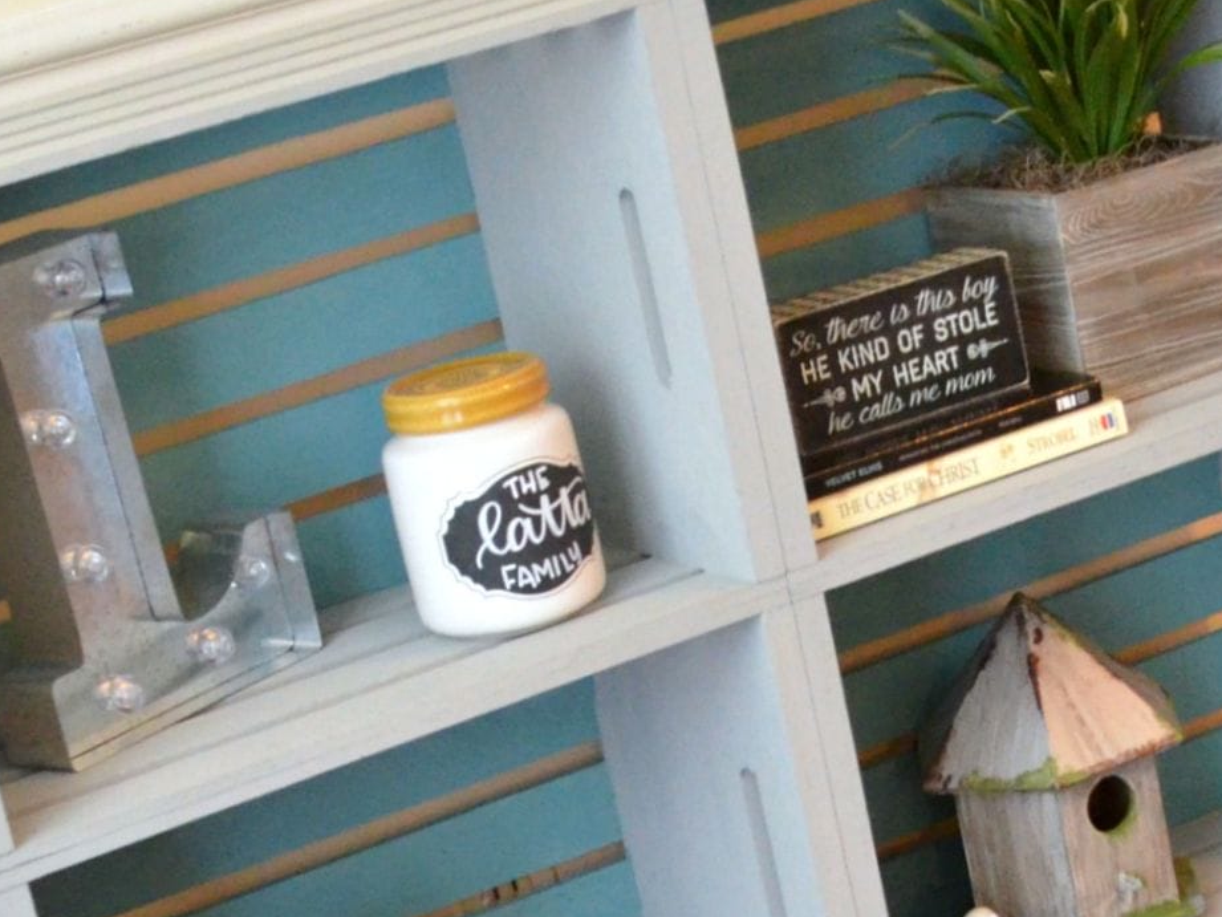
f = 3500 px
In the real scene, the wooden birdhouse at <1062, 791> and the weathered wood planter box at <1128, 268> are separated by 0.3m, point to point.
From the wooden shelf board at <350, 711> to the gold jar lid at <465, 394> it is 0.2m.
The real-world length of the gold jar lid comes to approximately 0.1m.
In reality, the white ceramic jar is 0.1m wide.
